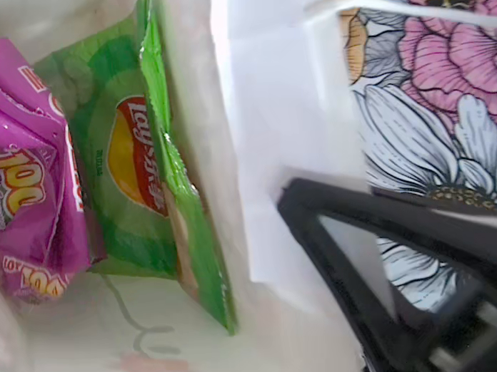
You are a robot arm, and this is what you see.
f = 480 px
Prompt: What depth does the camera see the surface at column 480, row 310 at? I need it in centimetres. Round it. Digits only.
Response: 18

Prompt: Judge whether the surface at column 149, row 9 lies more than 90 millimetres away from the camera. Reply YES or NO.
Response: YES

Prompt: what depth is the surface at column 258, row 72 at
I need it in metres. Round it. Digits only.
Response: 0.20

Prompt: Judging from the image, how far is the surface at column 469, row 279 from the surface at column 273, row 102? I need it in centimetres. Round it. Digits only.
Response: 8

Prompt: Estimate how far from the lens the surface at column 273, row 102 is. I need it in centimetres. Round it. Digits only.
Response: 21

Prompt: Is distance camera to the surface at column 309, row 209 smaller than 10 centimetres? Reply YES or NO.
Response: NO

